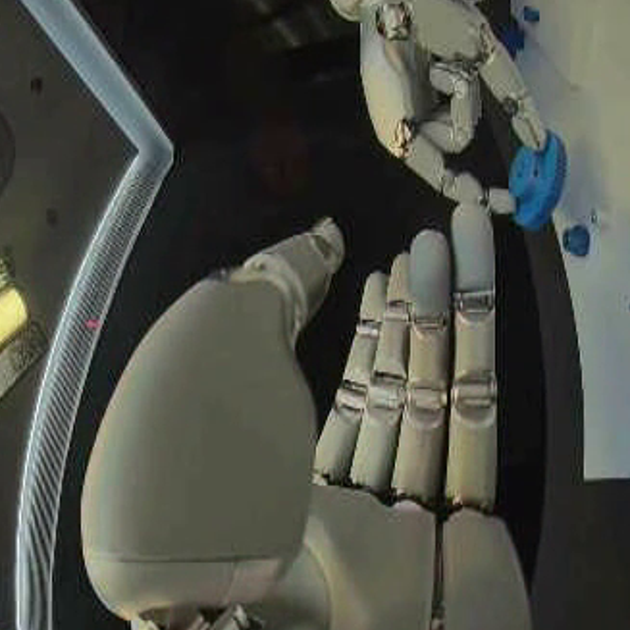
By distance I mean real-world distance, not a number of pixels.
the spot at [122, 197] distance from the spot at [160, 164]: 32 cm
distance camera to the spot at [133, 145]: 125 cm
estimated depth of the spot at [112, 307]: 122 cm
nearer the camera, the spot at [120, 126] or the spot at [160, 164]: the spot at [120, 126]
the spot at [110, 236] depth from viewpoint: 120 cm
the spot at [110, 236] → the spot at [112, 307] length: 34 cm
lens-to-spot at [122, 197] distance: 123 cm
